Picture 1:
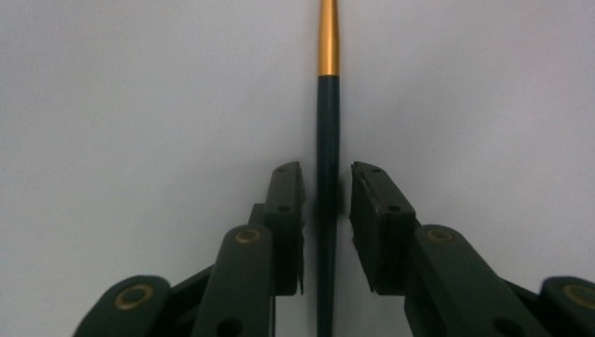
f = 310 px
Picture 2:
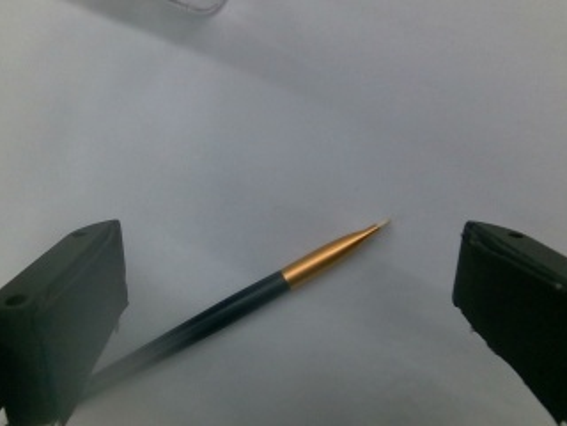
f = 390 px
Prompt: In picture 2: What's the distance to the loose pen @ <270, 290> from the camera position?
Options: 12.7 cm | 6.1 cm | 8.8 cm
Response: 12.7 cm

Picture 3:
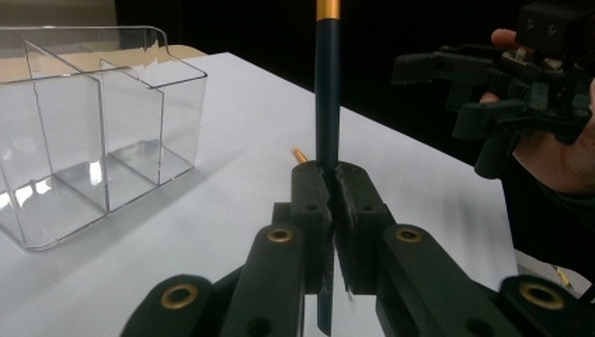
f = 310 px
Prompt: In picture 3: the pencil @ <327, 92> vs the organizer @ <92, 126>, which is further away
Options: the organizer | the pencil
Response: the organizer

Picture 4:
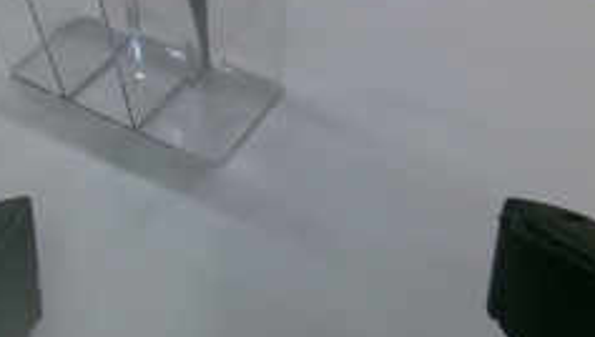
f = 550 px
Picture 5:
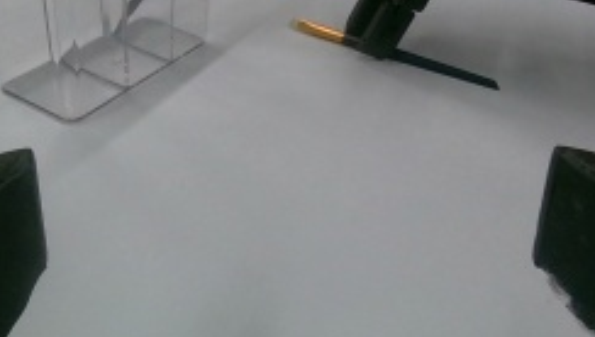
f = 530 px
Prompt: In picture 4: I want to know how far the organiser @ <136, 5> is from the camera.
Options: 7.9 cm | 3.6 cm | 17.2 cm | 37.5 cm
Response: 17.2 cm

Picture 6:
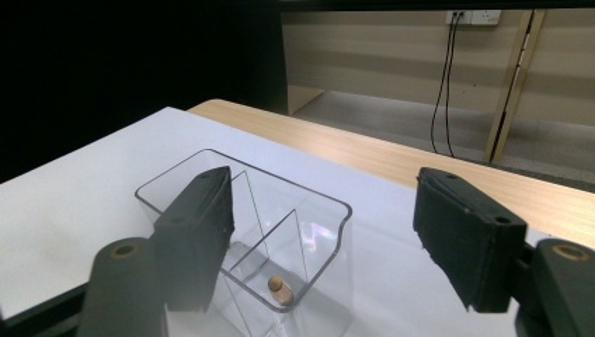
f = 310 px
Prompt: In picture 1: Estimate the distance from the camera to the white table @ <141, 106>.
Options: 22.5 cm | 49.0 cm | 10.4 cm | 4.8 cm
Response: 10.4 cm

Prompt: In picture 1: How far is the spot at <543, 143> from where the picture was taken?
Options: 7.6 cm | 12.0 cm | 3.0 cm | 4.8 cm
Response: 12.0 cm

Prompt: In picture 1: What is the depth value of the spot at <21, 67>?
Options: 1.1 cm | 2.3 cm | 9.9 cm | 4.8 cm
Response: 9.9 cm

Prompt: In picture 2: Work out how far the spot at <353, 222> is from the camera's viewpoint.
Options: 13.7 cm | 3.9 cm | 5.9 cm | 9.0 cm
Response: 13.7 cm

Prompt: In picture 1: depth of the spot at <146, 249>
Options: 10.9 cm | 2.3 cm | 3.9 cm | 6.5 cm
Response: 10.9 cm

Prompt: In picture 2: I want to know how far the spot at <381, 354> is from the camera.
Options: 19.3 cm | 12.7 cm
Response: 12.7 cm

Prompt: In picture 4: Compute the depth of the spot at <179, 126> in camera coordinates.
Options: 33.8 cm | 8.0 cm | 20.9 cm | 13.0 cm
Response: 20.9 cm

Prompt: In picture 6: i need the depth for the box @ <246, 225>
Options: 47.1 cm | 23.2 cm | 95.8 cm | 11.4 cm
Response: 23.2 cm

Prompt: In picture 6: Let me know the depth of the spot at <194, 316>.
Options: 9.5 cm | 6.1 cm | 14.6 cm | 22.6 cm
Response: 22.6 cm

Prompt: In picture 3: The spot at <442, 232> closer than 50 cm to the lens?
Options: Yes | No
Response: Yes

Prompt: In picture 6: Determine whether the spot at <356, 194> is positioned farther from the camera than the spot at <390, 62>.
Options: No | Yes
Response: No

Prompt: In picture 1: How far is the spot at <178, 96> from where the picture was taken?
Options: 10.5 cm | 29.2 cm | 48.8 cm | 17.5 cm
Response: 10.5 cm

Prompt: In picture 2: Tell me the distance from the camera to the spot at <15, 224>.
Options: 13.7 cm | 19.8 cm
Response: 13.7 cm

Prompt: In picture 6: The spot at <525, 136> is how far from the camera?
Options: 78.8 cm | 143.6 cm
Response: 143.6 cm

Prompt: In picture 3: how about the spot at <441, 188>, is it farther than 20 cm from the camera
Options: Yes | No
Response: Yes

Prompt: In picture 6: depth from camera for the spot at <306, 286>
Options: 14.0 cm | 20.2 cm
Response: 14.0 cm

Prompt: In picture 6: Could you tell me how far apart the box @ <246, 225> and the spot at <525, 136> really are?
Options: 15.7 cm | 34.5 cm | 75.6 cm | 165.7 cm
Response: 165.7 cm

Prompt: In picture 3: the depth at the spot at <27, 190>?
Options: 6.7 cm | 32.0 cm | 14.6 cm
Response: 14.6 cm

